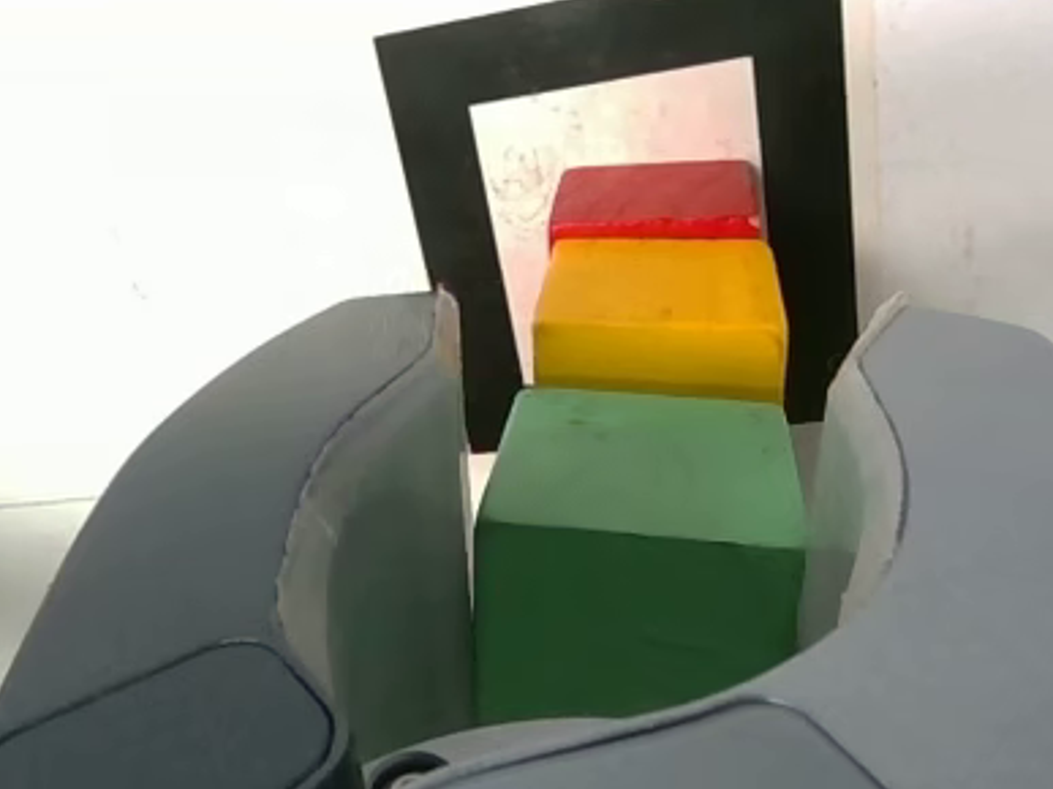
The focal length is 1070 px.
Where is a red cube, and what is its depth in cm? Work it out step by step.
Location: (654, 205)
Opposite edges: (553, 203), (759, 198)
Span in the image = sqrt((759 - 553)**2 + (203 - 198)**2) = 206 px
Physical span ~ 4.1 cm
Depth = focal length * physical span / span in the image = 1070 * 4.1 / 206 = 21.3 cm
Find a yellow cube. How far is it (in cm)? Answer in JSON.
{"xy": [659, 322], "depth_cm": 17.0}
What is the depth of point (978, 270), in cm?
23.4
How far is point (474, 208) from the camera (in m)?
0.25
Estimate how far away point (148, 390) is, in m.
0.29
